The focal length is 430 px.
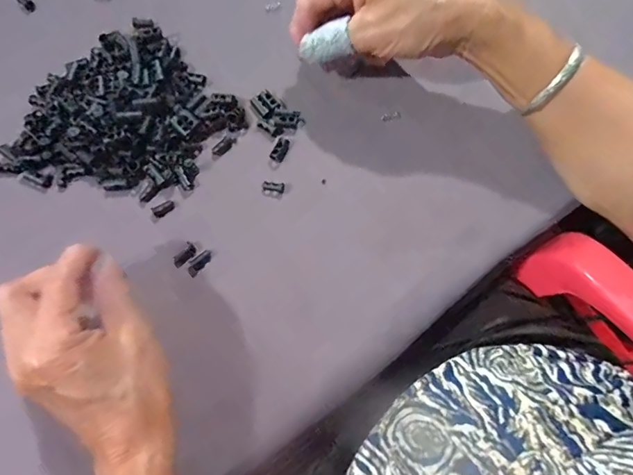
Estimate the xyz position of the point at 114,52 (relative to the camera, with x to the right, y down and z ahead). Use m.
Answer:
(-0.166, -0.152, 0.350)

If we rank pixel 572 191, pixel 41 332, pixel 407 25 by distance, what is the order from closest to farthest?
pixel 41 332, pixel 407 25, pixel 572 191

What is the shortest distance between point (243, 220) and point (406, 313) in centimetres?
14.0

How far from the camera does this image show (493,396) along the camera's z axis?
289 mm

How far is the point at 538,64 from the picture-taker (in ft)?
0.902

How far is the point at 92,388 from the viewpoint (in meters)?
0.223

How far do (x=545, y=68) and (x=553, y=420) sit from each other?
8.76 inches

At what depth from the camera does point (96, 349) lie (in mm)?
233

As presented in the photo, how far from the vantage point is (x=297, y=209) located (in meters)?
0.326

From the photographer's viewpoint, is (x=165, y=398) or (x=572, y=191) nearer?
(x=165, y=398)

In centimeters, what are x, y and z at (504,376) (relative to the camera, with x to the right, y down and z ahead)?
(13.3, 9.8, 30.2)

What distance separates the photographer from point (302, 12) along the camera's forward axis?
29.9 cm

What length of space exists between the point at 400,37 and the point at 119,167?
0.226 m

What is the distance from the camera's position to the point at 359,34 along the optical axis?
0.284m

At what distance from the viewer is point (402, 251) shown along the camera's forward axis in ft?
1.024

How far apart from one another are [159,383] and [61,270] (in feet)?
0.285

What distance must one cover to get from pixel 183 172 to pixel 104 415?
0.585 ft

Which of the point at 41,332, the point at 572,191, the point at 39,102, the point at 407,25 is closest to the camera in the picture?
the point at 41,332

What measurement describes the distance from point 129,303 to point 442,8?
0.262 metres

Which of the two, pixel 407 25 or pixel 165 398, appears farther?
pixel 407 25

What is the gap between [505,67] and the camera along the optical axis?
28.3 cm

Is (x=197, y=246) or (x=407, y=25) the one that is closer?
(x=407, y=25)

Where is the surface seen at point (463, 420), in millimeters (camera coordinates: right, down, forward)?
(95, 119, 277)
